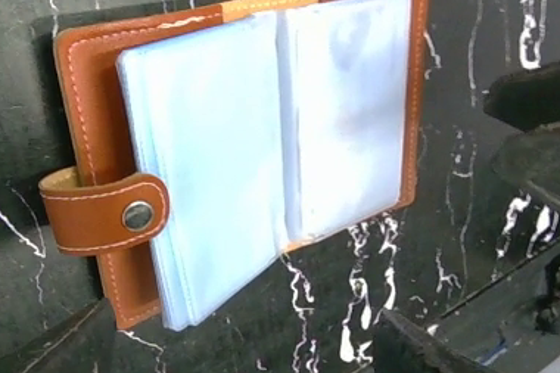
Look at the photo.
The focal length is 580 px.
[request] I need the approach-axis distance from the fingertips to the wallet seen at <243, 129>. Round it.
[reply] about 0.08 m
